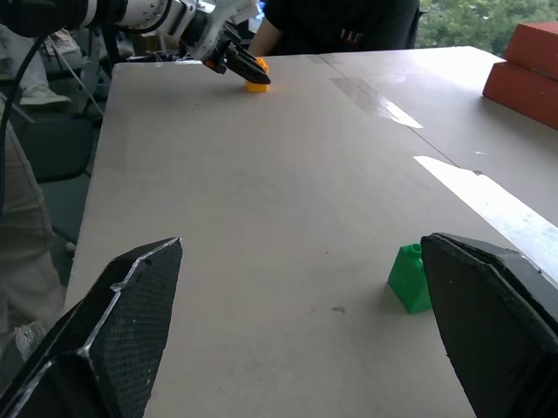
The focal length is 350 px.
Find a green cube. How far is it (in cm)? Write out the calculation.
Position in the image: (411, 278)
Edge pixels: (401, 246), (413, 313)
Span in pixels = √((413 - 401)² + (313 - 246)²) = 68 px
Physical span ≈ 4.6 cm
Depth = focal length × physical span / span in pixels = 350 × 4.6 / 68 = 23.7 cm
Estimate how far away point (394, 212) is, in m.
0.319
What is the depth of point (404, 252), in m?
0.228
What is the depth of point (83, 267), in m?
0.262
